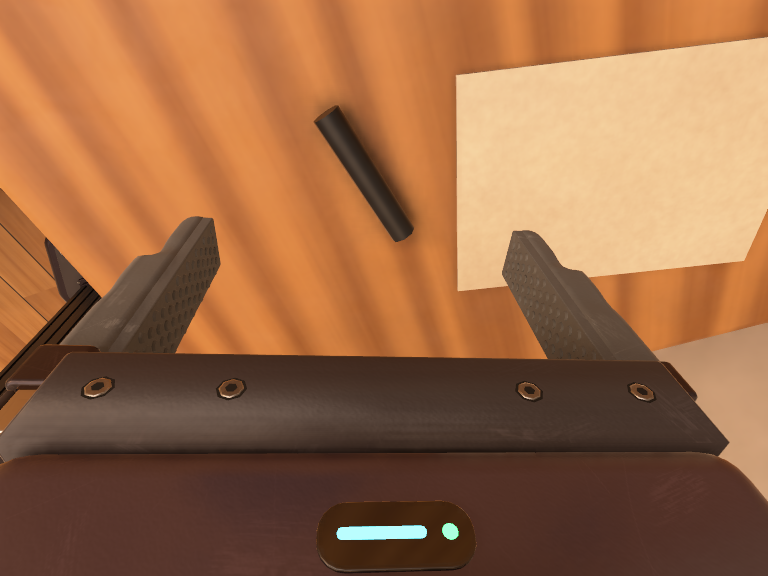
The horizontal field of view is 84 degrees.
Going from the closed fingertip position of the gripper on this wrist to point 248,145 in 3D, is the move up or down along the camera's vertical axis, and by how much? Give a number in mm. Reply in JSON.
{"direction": "up", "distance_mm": 65}

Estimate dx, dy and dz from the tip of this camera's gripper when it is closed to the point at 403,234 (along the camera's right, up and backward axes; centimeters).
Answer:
(1.9, 1.7, -9.7)

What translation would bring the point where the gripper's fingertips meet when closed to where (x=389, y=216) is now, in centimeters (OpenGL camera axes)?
(1.0, 2.7, -8.9)

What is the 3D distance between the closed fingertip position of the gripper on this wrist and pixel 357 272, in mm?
130

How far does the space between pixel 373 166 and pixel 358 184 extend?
0.01 m

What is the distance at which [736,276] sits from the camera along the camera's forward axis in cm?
30.6

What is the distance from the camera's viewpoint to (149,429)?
62 mm

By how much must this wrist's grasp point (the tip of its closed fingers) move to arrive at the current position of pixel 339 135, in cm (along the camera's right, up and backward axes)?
(-1.7, 6.5, -6.1)

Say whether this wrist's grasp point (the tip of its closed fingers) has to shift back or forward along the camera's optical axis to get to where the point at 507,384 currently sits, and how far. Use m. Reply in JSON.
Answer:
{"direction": "back", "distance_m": 0.088}

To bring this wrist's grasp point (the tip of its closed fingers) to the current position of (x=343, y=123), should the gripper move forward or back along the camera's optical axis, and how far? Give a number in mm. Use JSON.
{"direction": "forward", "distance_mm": 61}

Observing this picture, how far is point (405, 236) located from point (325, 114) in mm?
83

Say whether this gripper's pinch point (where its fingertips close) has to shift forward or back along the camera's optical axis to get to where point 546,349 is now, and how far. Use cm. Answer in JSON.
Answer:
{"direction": "back", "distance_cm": 3.1}

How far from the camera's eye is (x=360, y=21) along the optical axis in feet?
0.68

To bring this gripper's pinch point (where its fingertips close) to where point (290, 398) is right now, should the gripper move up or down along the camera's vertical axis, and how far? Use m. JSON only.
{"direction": "down", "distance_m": 0.034}

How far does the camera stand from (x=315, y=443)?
6.2cm

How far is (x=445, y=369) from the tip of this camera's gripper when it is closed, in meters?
0.09

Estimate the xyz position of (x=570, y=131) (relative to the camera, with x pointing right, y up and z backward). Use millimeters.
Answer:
(106, 89, -241)

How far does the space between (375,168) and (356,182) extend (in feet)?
0.04

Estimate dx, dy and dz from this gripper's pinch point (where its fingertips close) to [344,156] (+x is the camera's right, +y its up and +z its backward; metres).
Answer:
(-0.015, 0.056, -0.068)

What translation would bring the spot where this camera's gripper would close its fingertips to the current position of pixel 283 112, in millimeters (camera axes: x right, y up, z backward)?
(-48, 80, -68)
